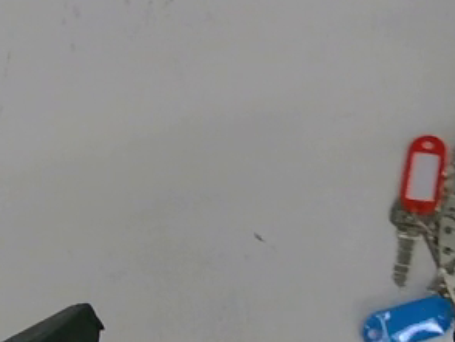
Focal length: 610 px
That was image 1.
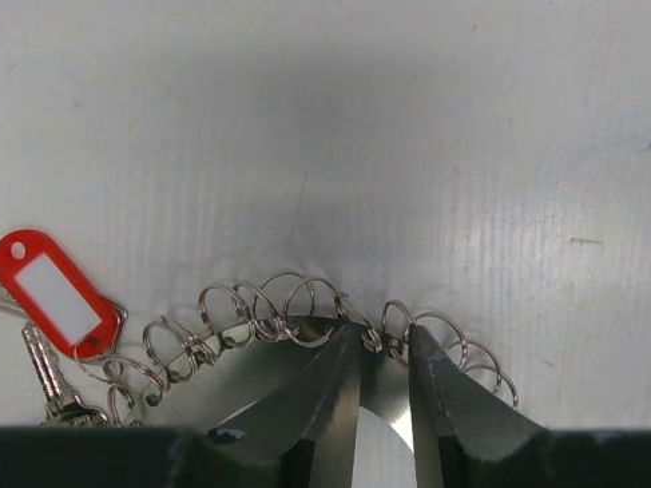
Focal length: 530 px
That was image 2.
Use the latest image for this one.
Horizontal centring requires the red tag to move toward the right.
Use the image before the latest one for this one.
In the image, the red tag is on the right.
